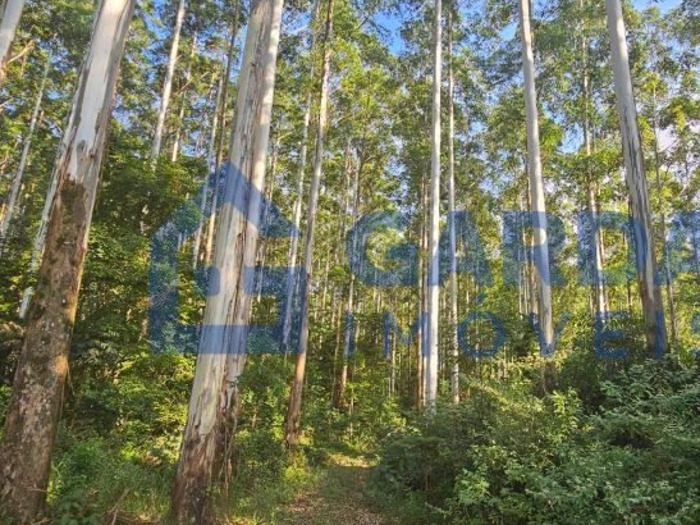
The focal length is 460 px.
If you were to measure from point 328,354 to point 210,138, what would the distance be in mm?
10541

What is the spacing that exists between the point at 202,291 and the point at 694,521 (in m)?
11.4

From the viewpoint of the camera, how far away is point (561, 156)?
1821 centimetres

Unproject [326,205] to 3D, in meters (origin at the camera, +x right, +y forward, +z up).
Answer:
(-0.72, 22.48, 2.70)

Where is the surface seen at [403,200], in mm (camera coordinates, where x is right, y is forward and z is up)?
(2989, 23017, 3112)

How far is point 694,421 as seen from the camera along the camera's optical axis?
14.0 feet

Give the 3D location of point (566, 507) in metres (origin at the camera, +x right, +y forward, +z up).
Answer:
(2.13, 4.20, -2.38)

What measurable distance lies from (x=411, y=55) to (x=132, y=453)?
54.0 ft

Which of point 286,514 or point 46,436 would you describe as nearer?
point 46,436

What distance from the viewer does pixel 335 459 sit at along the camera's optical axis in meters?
12.7

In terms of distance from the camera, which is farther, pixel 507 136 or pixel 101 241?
pixel 507 136

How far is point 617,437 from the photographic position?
5903mm

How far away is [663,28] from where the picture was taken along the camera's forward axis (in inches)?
693

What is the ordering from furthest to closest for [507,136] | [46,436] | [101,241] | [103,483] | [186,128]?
[186,128] → [507,136] → [101,241] → [103,483] → [46,436]

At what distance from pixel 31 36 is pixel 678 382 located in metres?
21.8

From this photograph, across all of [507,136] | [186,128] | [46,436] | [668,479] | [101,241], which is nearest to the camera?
[668,479]

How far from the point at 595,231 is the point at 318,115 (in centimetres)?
1159

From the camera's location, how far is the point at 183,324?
12026 millimetres

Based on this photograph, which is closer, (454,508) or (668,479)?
(668,479)

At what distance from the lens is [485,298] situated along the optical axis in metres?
25.7

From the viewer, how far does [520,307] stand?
24.1m

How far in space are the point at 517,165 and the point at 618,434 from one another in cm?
1833

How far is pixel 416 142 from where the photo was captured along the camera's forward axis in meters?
18.6
